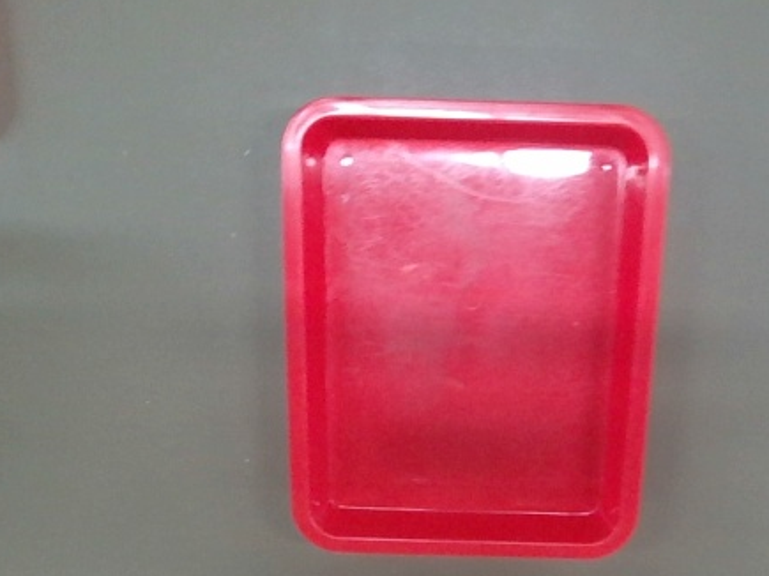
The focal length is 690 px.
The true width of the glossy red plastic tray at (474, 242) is 263 millimetres.
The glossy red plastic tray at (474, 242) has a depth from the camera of 504 millimetres.
